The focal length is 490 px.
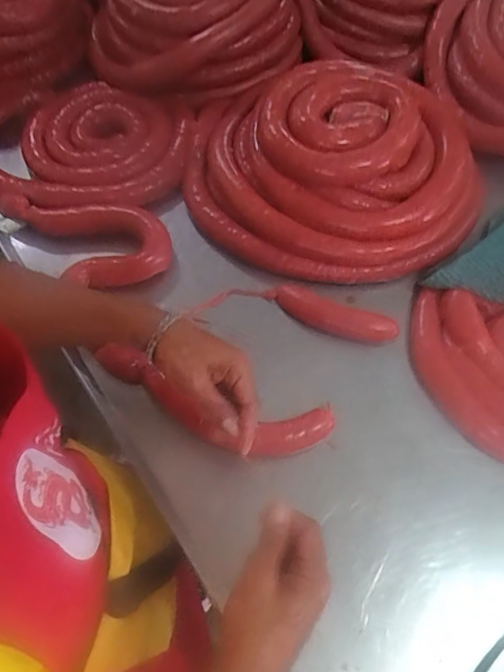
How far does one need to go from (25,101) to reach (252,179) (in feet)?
1.367

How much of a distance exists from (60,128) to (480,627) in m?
0.832

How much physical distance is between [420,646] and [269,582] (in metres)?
0.227

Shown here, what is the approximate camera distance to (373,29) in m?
0.788

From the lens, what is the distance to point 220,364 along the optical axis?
1.466 ft

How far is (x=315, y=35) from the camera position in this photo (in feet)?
2.787

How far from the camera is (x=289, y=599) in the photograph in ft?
1.142

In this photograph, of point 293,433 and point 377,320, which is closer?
point 293,433

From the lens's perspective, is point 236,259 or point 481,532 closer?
point 481,532

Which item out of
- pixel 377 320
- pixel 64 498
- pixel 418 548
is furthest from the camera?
pixel 377 320

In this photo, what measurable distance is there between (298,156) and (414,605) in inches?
20.80

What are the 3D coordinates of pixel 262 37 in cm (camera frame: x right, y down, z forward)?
(1.5, -43.8, 72.2)

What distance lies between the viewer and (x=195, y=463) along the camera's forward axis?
56.3 cm

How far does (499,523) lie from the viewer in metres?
0.531

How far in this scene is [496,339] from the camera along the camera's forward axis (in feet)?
2.048

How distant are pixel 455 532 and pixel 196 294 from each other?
0.413m

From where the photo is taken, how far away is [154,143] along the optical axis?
741mm

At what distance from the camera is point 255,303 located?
0.642 meters

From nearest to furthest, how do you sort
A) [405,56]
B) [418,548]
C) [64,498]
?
[64,498] → [418,548] → [405,56]

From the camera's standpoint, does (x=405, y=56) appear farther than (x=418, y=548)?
Yes

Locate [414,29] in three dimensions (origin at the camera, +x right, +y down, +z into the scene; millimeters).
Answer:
(255, -480, 771)

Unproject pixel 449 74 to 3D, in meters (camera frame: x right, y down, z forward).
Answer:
(0.314, -0.415, 0.782)

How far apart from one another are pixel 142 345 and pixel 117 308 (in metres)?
0.041
